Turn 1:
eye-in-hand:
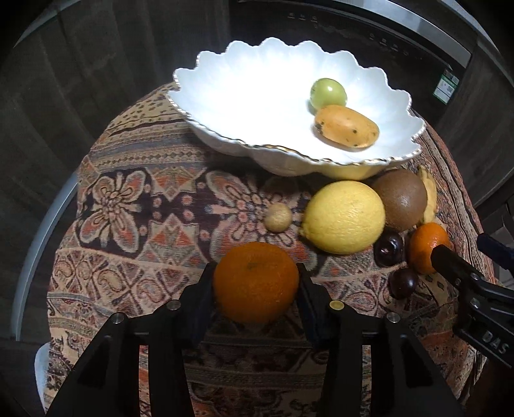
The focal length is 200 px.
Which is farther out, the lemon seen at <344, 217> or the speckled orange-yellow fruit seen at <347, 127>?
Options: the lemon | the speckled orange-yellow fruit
the speckled orange-yellow fruit
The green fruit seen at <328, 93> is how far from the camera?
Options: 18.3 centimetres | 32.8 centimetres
18.3 centimetres
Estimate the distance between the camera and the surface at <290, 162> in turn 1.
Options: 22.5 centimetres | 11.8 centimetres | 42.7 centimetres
11.8 centimetres
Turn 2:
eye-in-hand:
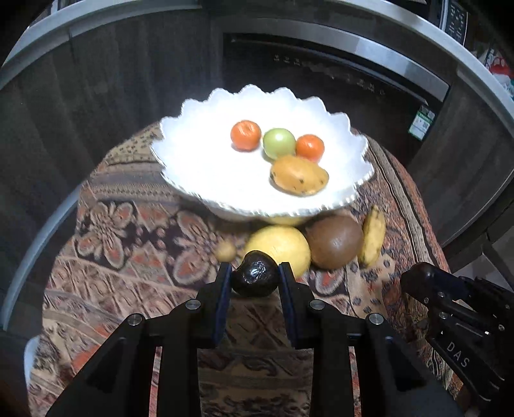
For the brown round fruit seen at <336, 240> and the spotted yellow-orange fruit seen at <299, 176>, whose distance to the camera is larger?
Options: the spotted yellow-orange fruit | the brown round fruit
the spotted yellow-orange fruit
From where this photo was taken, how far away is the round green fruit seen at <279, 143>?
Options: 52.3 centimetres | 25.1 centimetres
25.1 centimetres
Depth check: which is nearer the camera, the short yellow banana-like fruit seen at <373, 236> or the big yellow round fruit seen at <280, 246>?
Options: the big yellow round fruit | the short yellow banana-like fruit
the big yellow round fruit
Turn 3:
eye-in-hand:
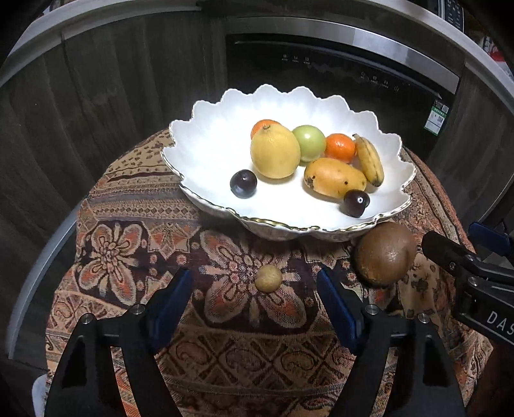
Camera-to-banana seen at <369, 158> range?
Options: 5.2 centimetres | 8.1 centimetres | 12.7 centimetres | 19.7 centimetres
19.7 centimetres
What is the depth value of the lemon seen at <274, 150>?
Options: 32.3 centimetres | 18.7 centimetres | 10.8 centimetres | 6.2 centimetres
18.7 centimetres
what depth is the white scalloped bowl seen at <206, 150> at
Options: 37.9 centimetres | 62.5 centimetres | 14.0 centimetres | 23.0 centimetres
23.0 centimetres
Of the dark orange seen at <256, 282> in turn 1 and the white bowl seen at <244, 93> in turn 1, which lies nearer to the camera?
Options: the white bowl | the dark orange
the dark orange
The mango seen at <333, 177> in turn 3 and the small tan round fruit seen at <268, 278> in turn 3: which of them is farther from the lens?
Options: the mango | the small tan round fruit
the mango
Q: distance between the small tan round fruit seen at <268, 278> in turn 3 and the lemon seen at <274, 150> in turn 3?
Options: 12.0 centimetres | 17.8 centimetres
12.0 centimetres
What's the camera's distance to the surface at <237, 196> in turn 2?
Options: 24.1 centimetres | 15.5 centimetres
24.1 centimetres
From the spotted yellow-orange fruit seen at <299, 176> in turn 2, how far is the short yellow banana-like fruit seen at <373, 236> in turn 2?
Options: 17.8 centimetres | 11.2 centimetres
11.2 centimetres
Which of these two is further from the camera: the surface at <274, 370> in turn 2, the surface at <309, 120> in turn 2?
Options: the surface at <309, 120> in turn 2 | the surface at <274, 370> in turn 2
the surface at <309, 120> in turn 2
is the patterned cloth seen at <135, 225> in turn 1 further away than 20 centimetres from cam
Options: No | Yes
No
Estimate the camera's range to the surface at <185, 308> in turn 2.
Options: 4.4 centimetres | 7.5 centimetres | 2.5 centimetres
7.5 centimetres
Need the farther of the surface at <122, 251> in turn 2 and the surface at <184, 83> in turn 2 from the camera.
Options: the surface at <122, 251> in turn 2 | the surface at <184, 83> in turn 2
the surface at <184, 83> in turn 2
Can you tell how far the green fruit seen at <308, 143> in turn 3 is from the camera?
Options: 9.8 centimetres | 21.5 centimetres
21.5 centimetres
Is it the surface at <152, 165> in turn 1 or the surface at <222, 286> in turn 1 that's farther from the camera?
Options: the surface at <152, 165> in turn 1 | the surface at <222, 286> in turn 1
the surface at <152, 165> in turn 1
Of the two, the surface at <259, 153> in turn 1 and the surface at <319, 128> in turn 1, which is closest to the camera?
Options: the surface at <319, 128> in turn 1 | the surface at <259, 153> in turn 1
the surface at <259, 153> in turn 1
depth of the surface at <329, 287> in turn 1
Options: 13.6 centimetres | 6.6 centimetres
13.6 centimetres
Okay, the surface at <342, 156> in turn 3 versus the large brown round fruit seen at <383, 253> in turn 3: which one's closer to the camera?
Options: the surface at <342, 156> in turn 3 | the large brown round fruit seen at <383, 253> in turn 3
the large brown round fruit seen at <383, 253> in turn 3
